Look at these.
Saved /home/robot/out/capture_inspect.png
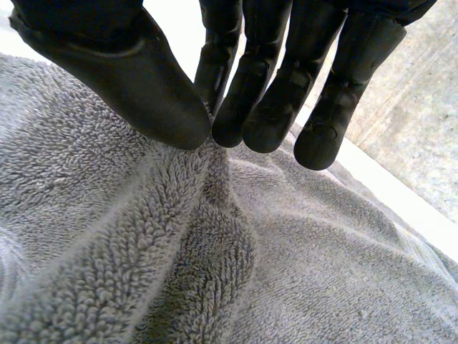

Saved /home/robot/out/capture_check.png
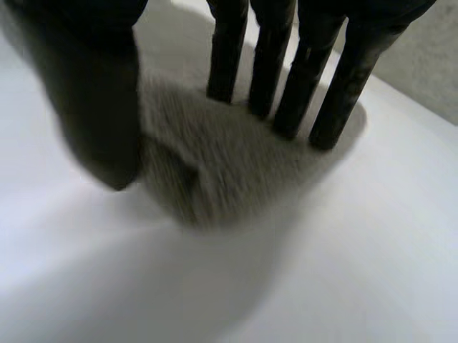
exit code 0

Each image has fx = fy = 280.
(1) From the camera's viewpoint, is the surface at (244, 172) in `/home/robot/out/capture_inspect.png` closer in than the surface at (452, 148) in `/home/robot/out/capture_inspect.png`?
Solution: yes
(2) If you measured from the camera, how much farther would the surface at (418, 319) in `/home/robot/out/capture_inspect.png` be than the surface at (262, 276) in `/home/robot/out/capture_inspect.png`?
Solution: Something like 1.4in.
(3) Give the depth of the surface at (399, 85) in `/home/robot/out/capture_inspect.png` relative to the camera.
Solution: Depth: 23.7in.
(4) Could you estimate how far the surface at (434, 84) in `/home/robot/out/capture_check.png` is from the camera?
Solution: That's 21.1in.
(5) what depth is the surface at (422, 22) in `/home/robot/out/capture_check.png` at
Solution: About 20.7in from the camera.
